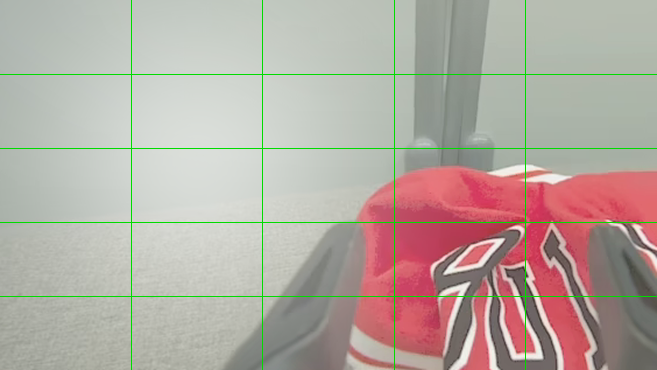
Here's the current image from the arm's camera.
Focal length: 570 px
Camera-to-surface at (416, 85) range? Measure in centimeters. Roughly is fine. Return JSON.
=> {"answer_cm": 61}
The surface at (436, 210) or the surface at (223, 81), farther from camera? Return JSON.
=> {"answer": "surface at (223, 81)"}
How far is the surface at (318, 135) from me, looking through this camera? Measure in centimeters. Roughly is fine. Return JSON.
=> {"answer_cm": 63}
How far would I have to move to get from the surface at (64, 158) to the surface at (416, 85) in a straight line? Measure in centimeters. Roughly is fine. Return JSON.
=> {"answer_cm": 36}
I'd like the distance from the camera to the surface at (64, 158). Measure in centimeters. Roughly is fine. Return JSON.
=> {"answer_cm": 62}
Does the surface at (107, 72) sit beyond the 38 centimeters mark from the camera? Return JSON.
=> {"answer": true}
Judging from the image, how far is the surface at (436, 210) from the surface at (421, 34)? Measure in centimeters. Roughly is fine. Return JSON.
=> {"answer_cm": 43}
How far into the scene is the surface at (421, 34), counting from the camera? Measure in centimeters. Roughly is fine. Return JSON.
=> {"answer_cm": 58}
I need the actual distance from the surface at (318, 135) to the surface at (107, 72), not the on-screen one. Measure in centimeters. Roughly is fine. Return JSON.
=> {"answer_cm": 20}
